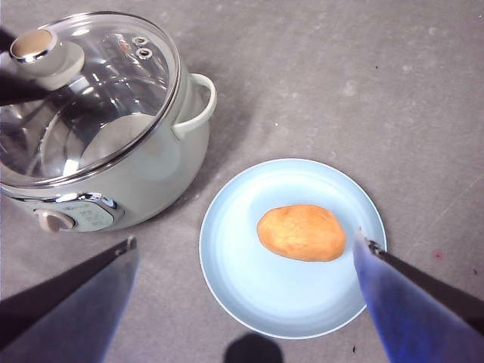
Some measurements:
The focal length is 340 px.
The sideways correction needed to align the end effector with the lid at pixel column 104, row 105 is 20 centimeters left.
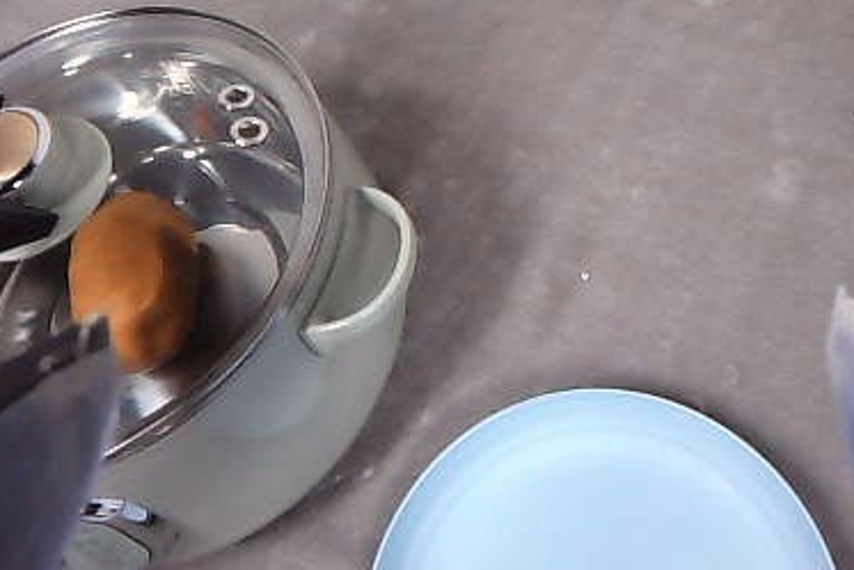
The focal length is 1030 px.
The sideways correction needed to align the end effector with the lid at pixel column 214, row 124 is 14 centimeters left.
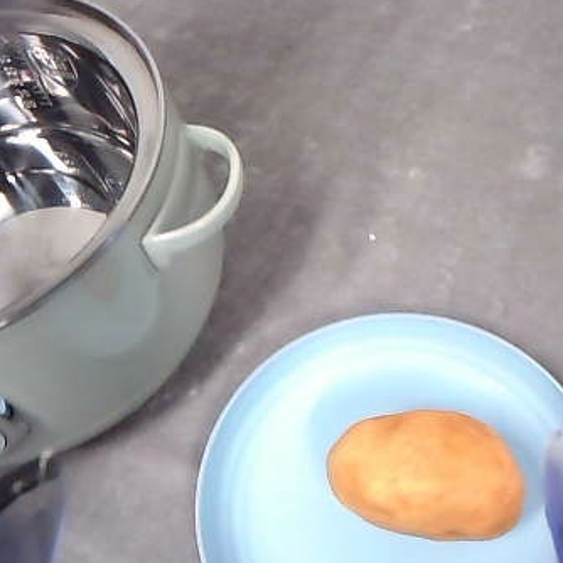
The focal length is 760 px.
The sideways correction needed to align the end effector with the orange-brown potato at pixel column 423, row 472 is 5 centimeters right.
